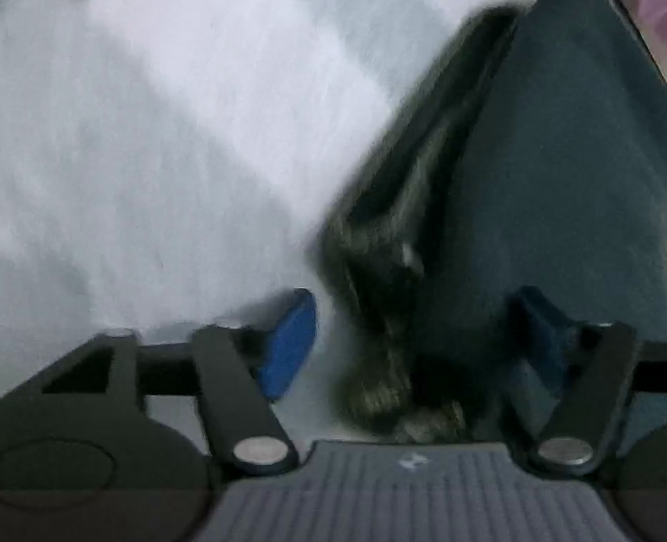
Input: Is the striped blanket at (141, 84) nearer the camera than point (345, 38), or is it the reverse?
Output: the striped blanket at (141, 84)
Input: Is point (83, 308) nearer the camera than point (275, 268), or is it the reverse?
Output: point (83, 308)
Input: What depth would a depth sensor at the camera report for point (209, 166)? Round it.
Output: roughly 15 centimetres
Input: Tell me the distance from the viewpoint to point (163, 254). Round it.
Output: roughly 14 centimetres
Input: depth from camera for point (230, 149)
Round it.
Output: roughly 16 centimetres
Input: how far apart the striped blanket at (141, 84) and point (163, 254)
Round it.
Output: roughly 5 centimetres
